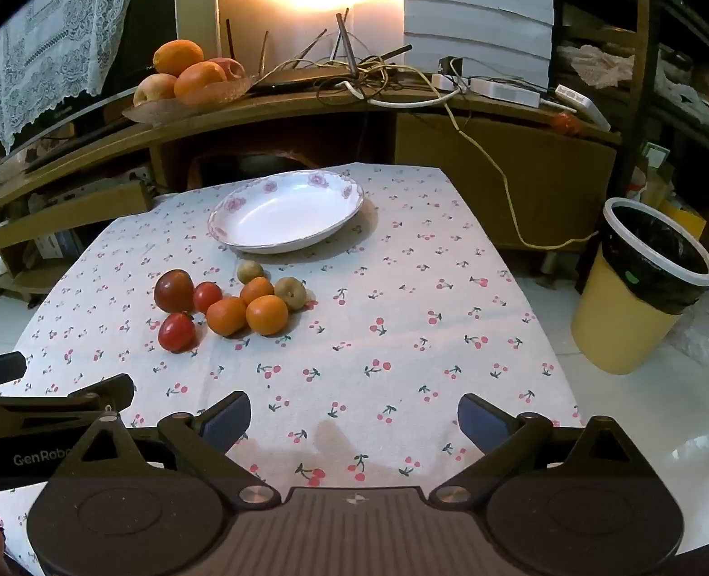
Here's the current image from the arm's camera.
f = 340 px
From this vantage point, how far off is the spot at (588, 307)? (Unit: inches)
~21.6in
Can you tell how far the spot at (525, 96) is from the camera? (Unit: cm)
~52.1cm
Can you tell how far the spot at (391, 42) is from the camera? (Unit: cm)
~66.1cm
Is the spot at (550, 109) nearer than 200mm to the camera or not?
no
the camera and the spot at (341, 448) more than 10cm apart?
yes
